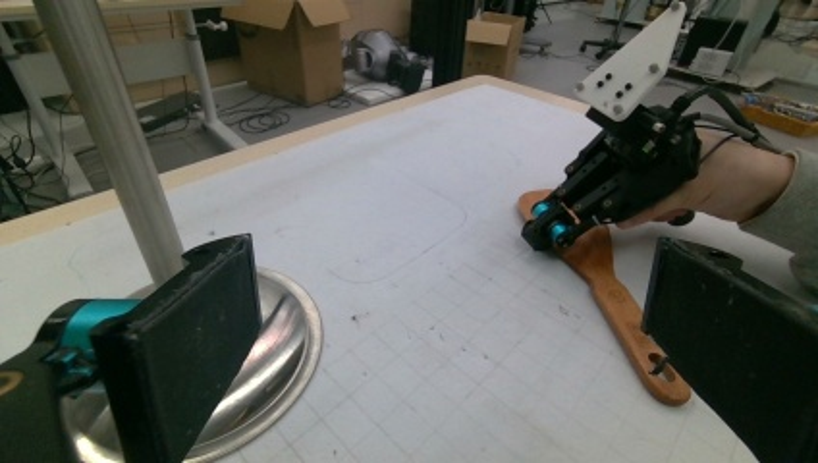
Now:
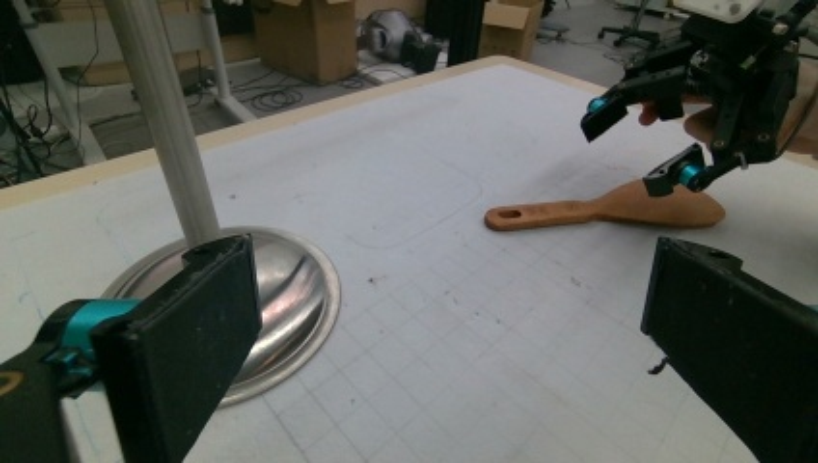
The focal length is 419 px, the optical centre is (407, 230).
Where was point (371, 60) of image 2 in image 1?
[358, 80]
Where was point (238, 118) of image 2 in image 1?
[225, 142]
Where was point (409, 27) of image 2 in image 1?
[394, 47]
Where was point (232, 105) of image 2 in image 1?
[219, 129]
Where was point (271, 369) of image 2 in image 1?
[249, 421]
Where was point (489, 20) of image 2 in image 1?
[472, 37]
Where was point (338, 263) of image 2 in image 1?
[320, 300]
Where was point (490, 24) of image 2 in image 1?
[474, 41]
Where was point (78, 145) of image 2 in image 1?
[62, 175]
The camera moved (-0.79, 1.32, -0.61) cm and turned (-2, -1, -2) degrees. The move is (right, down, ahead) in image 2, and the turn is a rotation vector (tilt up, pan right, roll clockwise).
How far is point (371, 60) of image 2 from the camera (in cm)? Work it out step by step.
Match in image 1: (358, 80)
Lens distortion: small
Corrected for the turn = (358, 80) rotated by (2, 1, 2) degrees = (370, 62)
Shift in y = 62 − 60 = 2 px, too small to triangulate
Estimated depth ≈ 246.8 cm
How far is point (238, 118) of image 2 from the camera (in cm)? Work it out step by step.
Match in image 1: (225, 142)
Lens distortion: small
Corrected for the turn = (225, 142) rotated by (2, 1, 2) degrees = (236, 121)
Shift in y = 121 − 118 = 3 px, too small to triangulate
Estimated depth ≈ 173.3 cm
